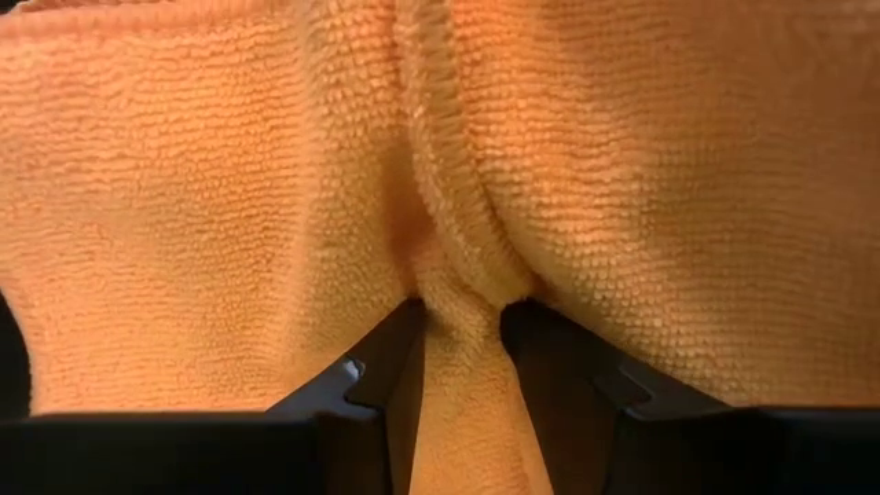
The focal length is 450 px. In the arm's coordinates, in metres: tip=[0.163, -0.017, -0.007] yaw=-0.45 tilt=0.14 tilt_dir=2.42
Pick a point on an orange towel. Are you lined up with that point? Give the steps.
Orange towel: at (289, 162)
Where the gripper would land: (482, 324)
Error right in the picture ≈ -0.043 m
Error up in the picture ≈ 0.039 m
Picture right, in the arm's axes = (cos(yaw), sin(yaw)) = (cos(-0.45), sin(-0.45)) = (0.900, -0.435)
Picture up, in the arm's axes = (-sin(yaw), cos(yaw)) = (0.435, 0.900)
Move = error right × picture right + error up × picture up = -0.043 × (0.900, -0.435) + 0.039 × (0.435, 0.900) = (-0.022, 0.054) m
Goal = tip + move = (0.163, -0.017) + (-0.022, 0.054) = (0.141, 0.037) m
Length of the move = √((-0.022)² + 0.054²) = 0.058 m
Lined up (within 0.02 m)? 0.058 ≥ 0.02, so no
